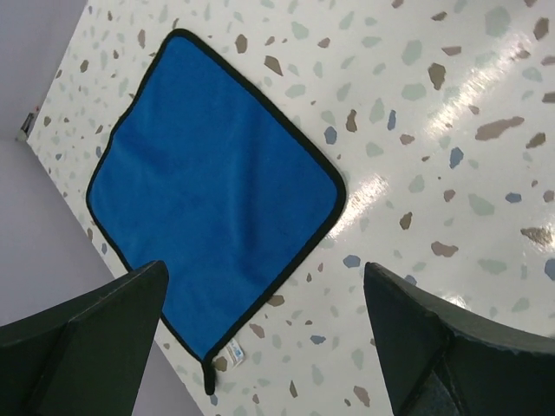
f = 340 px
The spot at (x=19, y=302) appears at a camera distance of 39.4 cm.
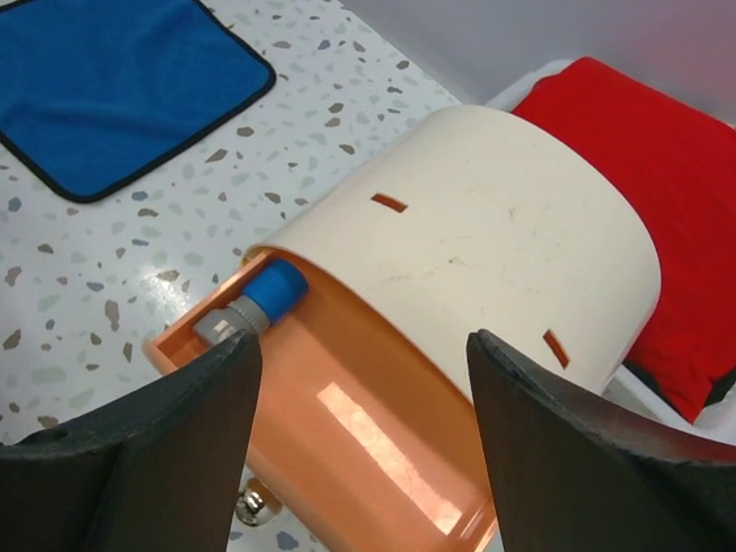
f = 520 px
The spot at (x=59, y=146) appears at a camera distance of 52.3 cm.
